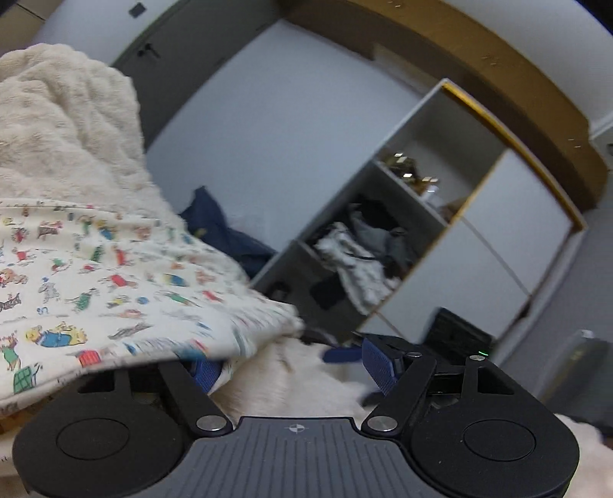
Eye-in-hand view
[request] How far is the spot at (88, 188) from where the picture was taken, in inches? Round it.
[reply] The spot at (88, 188) lies at roughly 11 inches from the camera.
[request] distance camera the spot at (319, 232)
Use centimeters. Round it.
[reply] The distance between the lens and the spot at (319, 232) is 142 centimeters.
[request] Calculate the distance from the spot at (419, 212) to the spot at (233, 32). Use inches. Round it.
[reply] The distance of the spot at (419, 212) from the spot at (233, 32) is about 77 inches.
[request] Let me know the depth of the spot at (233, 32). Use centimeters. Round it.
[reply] The spot at (233, 32) appears at a camera distance of 162 centimeters.
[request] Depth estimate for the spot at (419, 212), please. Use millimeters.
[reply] The camera sees the spot at (419, 212) at a depth of 1338 millimeters.
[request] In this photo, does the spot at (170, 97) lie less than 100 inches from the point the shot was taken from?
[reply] Yes
